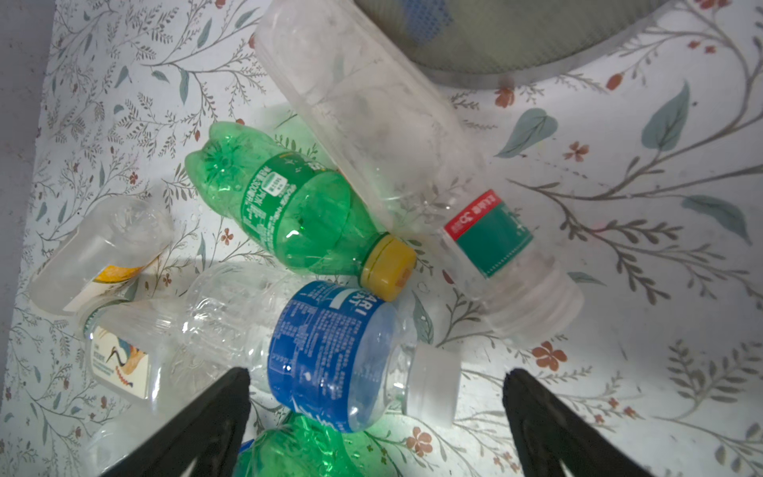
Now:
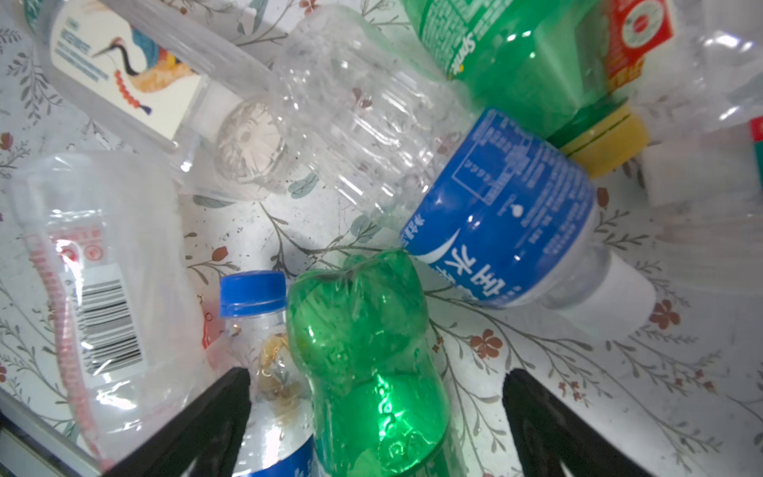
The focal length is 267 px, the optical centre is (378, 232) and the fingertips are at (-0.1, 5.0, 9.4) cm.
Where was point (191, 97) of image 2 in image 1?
[147, 369]
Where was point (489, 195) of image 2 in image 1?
[291, 371]
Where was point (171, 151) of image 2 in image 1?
[145, 404]
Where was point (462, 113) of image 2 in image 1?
[270, 316]
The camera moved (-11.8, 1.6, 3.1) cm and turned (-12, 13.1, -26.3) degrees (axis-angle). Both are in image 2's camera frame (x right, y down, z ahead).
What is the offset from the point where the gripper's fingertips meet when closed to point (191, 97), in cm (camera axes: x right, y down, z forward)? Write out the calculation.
Same point in image 1: (147, 369)
Lens distortion: small
With the camera's turn undone = (147, 369) rotated by (12, -13.1, 26.3) degrees = (-9, 179)
Disparity in x = -9 - 191 = -200 px
Pixels from centre = -9 - 378 = -387 px
Depth = (focal length · move right - pixels from centre · move ahead) / disparity = (267 · (-11.8) - (-387) · 3.1) / (-200) = (-3150.6 - (-1199.7)) / (-200) = -1950.9 / (-200) = 9.8 cm
Right of the camera ≈ -6.9 cm
Down from the camera ≈ -4.6 cm
Offset = (right, down, depth) - fingertips = (-6.9, -4.6, 9.8) - (-0.1, 5.0, 9.4) = (-6.8, -9.6, 0.4) cm
Would the fingertips close on that exact spot? no
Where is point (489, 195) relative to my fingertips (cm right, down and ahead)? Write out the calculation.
Same point in image 1: (291, 371)
Lens distortion: small
With the camera's turn undone = (291, 371) rotated by (12, -13.1, 26.3) degrees = (182, 252)
Disparity in x = 182 - 489 = -307 px
Pixels from centre = 182 - 378 = -196 px
Depth = (focal length · move right - pixels from centre · move ahead) / disparity = (267 · (-11.8) - (-196) · 3.1) / (-307) = (-3150.6 - (-607.6)) / (-307) = -2543 / (-307) = 8.3 cm
Right of the camera = (x - centre x) · depth / focal length = (489 - 378) · 8.3 / 267 = 3.5 cm
Down from the camera = (y - centre y) · depth / focal length = (195 - 232) · 8.3 / 267 = -1.2 cm
Offset = (right, down, depth) - fingertips = (3.5, -1.2, 8.3) - (-0.1, 5.0, 9.4) = (3.6, -6.2, -1.1) cm
Would the fingertips close on that exact spot? no
